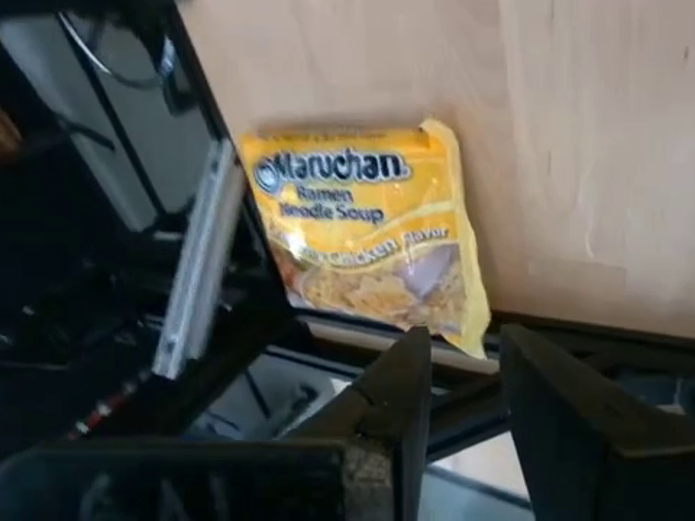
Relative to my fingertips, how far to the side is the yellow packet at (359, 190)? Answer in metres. 0.039 m left
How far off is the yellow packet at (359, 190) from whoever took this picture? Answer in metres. approximately 0.232 m
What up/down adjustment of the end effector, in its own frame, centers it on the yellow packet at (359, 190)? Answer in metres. 0.008 m up
